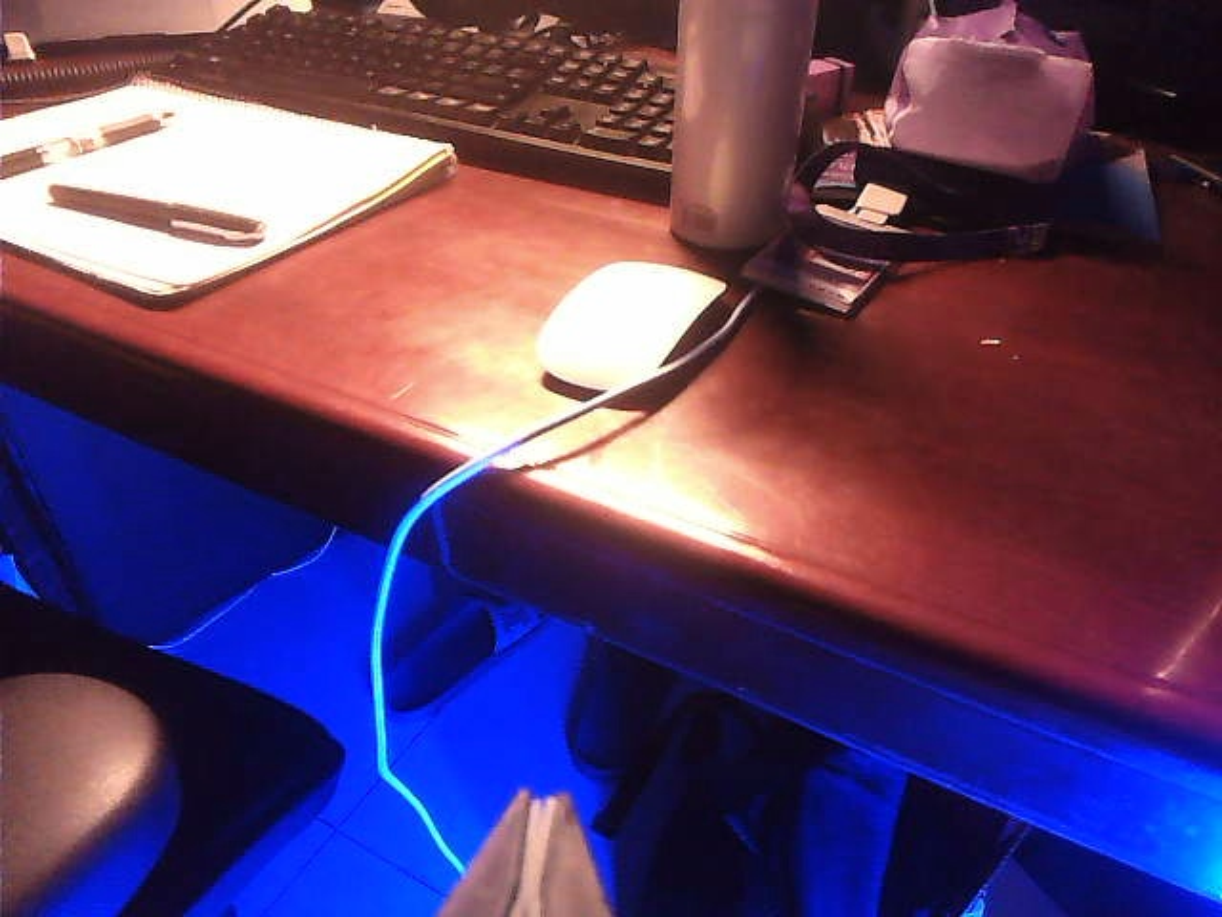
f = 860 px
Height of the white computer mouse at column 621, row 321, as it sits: 16 mm
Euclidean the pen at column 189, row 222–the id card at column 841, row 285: 337 mm
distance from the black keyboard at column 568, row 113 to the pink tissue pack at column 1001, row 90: 257 mm
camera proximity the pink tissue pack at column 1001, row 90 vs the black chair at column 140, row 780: the black chair
